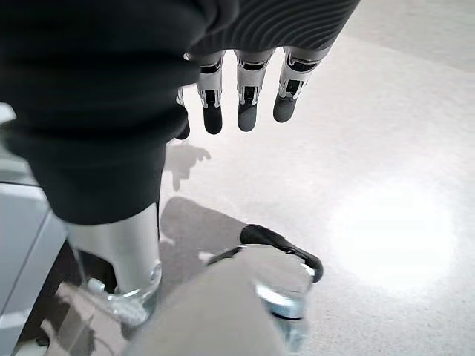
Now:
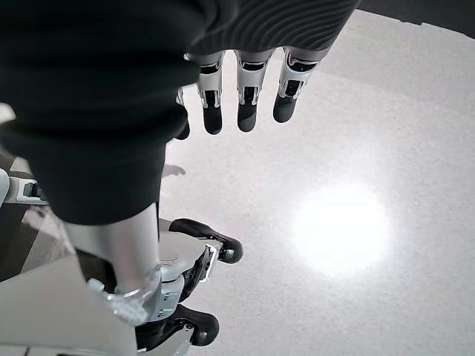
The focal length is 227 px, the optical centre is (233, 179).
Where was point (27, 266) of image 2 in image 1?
hidden
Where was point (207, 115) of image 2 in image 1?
on the gripper
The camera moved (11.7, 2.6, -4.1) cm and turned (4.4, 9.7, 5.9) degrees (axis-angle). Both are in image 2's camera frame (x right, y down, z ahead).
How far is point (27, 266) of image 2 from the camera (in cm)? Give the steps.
Same point in image 1: hidden, so can't triangulate
Depth ≈ 64.7 cm
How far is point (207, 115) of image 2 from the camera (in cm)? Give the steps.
Same point in image 1: it moves with the camera, so can't triangulate
Depth ≈ 16.1 cm
